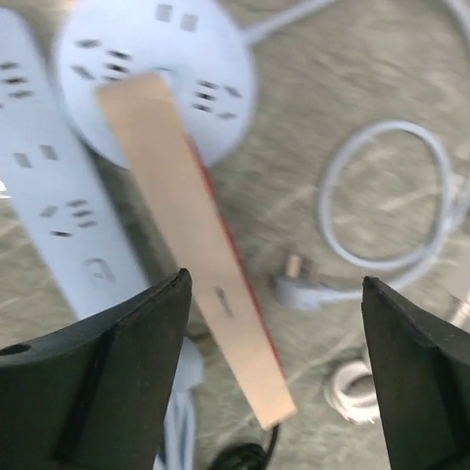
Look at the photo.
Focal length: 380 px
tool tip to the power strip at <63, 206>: 13.3 cm
